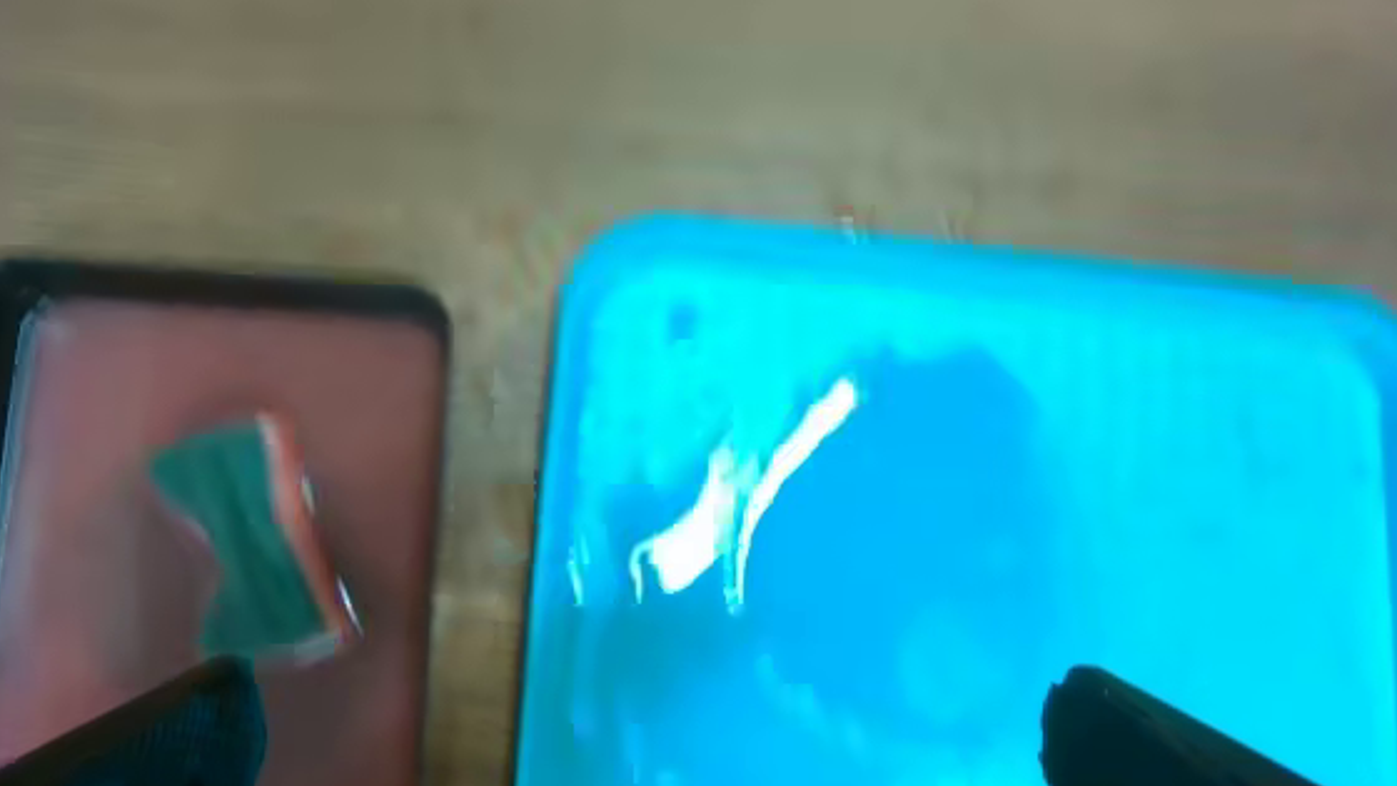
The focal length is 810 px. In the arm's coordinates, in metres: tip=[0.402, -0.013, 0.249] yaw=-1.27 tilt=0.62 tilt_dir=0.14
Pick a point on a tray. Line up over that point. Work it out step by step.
Tray: at (981, 540)
Spot straight below the gripper: (586, 589)
Gap right in the image ≈ 0.175 m
Gap up in the image ≈ 0.022 m
Image right, in the arm's axes = (cos(yaw), sin(yaw)) = (cos(-1.27), sin(-1.27)) = (0.296, -0.955)
Image up, in the arm's axes = (-sin(yaw), cos(yaw)) = (0.955, 0.296)
Move = gap right · image right + gap up · image up = 0.175 · (0.296, -0.955) + 0.022 · (0.955, 0.296) = (0.073, -0.161) m
Goal = tip + move = (0.402, -0.013) + (0.073, -0.161) = (0.475, -0.174) m
Distance to move = √(0.073² + (-0.161)²) = 0.177 m
Lined up before moving (within 0.02 m)? 0.177 ≥ 0.02, so no
